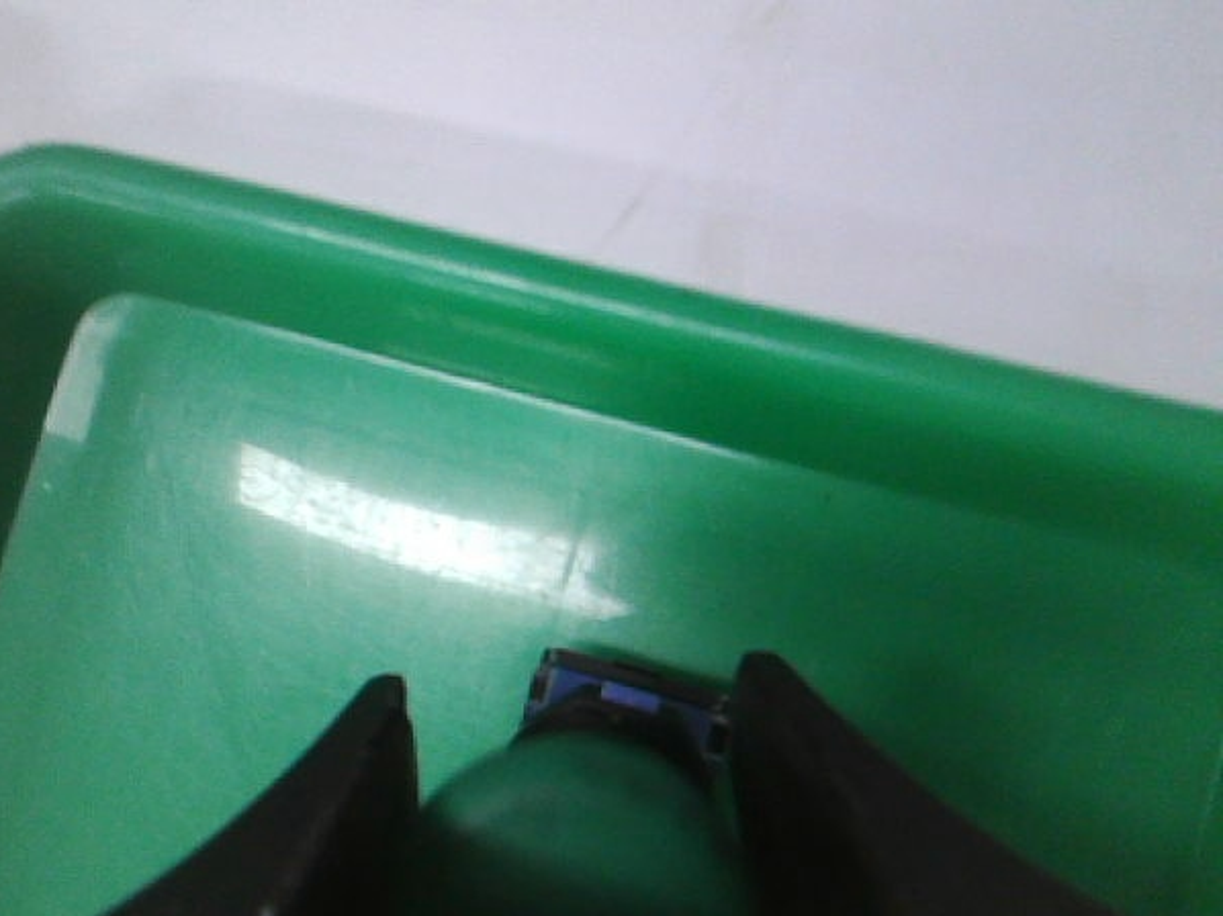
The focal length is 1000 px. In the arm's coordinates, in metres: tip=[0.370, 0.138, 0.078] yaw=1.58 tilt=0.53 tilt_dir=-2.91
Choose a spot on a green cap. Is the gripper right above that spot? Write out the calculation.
Green cap: at (590, 861)
Where the gripper would land: (588, 743)
Offset right in the picture: about 0.003 m
Offset up in the picture: about -0.008 m
Picture right, in the arm's axes = (cos(yaw), sin(yaw)) = (cos(1.58), sin(1.58)) = (-0.009, 1.000)
Picture up, in the arm's axes = (-sin(yaw), cos(yaw)) = (-1.000, -0.009)
Move = offset right * picture right + offset up * picture up = 0.003 * (-0.009, 1.000) + (-0.008) * (-1.000, -0.009) = (0.008, 0.003) m
New position = tip + move = (0.370, 0.138) + (0.008, 0.003) = (0.378, 0.141) m
Distance to move = sqrt(0.008^2 + 0.003^2) = 0.009 m
Lined up (within 0.02 m)? 0.009 < 0.02, so yes
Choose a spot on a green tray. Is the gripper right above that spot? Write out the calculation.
Green tray: at (285, 555)
Where the gripper would land: (588, 743)
Offset right in the picture: about -0.063 m
Offset up in the picture: about 0.028 m
Picture right, in the arm's axes = (cos(yaw), sin(yaw)) = (cos(1.58), sin(1.58)) = (-0.009, 1.000)
Picture up, in the arm's axes = (-sin(yaw), cos(yaw)) = (-1.000, -0.009)
Move = offset right * picture right + offset up * picture up = -0.063 * (-0.009, 1.000) + 0.028 * (-1.000, -0.009) = (-0.027, -0.063) m
New position = tip + move = (0.370, 0.138) + (-0.027, -0.063) = (0.343, 0.075) m
Distance to move = sqrt((-0.027)^2 + (-0.063)^2) = 0.069 m
Lined up (within 0.02 m)? 0.069 >= 0.02, so no
